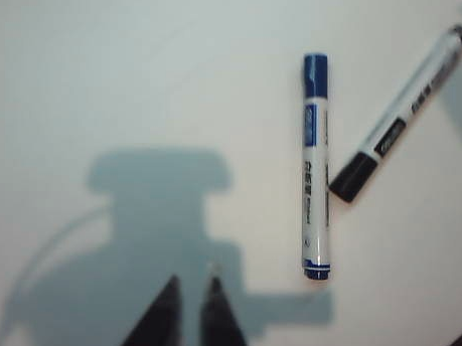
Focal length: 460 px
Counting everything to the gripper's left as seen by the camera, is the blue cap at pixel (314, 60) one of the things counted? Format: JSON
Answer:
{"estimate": "no"}
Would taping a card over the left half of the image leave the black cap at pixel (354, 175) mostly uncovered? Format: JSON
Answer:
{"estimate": "yes"}
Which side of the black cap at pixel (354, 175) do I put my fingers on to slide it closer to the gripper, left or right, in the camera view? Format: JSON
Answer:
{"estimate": "right"}
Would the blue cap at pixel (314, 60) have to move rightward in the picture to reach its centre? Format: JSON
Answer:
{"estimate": "no"}
